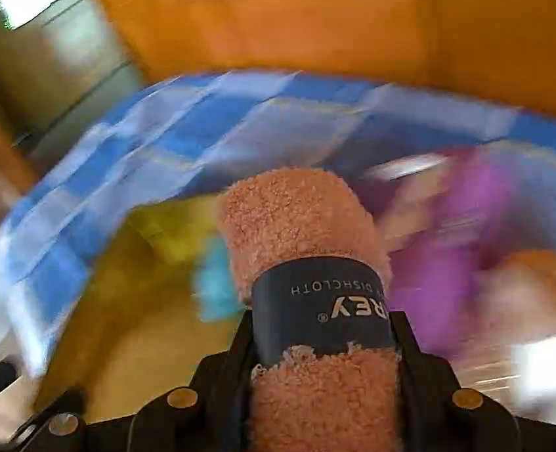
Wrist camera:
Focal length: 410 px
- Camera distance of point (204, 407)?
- approx. 7.9 centimeters
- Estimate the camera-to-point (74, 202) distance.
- approx. 62.9 centimeters
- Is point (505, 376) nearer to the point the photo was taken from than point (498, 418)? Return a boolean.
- false
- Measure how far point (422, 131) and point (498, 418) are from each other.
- approx. 40.4 centimeters
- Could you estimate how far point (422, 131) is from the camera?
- approx. 42.4 centimeters
